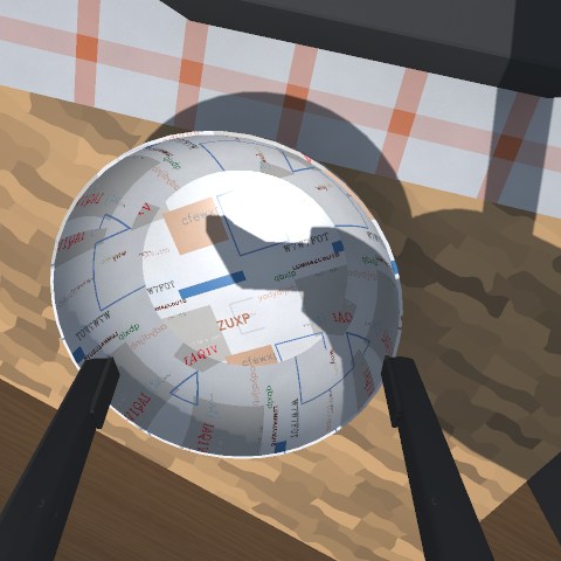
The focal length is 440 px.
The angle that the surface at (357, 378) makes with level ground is 78 deg.
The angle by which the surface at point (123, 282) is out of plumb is 34 deg.
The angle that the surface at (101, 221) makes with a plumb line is 18 deg.
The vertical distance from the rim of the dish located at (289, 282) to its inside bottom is 50 mm.
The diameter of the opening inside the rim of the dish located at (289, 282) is 143 mm.
